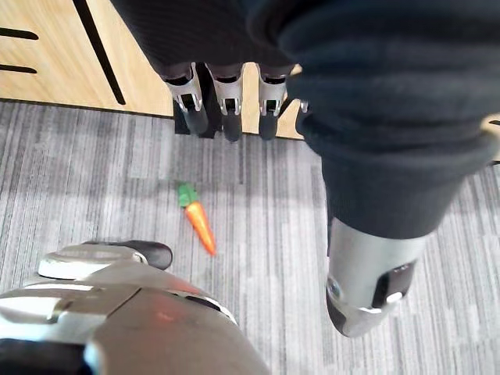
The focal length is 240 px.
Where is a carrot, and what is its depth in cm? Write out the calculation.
Location: (188, 198)
Opposite edges: (181, 185), (215, 253)
Apparent span = sqrt((215 - 181)^2 + (253 - 185)^2) = 76 px
Real span: about 19.7 cm
Distance from the camera = focal length * real span / apparent span = 240 * 19.7 / 76 = 62.2 cm
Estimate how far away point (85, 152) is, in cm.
57.1
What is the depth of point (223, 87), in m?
0.14
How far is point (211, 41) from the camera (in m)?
0.08
